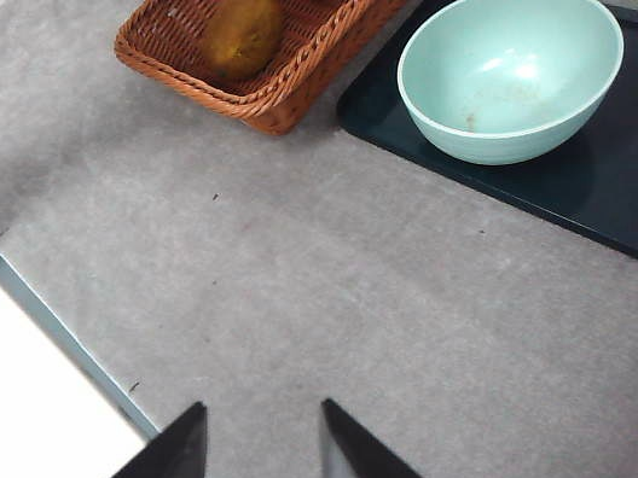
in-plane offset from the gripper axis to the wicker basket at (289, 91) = Right by 2 cm; up by 6 cm.
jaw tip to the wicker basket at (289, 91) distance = 30 cm.
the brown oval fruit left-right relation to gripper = Left.
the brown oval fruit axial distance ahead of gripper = 36 cm.
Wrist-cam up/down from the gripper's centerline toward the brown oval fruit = Up.
